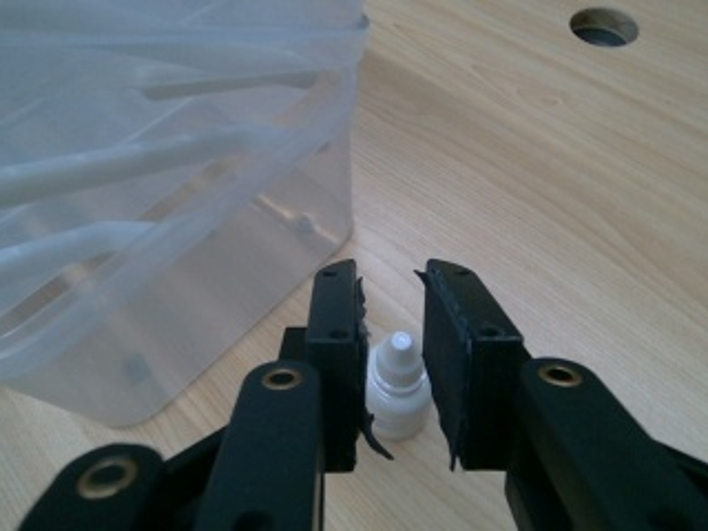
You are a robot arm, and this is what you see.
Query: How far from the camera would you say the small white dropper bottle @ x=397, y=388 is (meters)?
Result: 0.171 m
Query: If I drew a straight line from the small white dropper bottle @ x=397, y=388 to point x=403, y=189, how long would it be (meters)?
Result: 0.151 m
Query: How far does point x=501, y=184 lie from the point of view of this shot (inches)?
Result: 11.4 in
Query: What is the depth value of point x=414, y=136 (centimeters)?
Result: 31.3 cm
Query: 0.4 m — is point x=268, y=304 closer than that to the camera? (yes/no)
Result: yes
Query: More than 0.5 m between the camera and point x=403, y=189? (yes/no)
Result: no
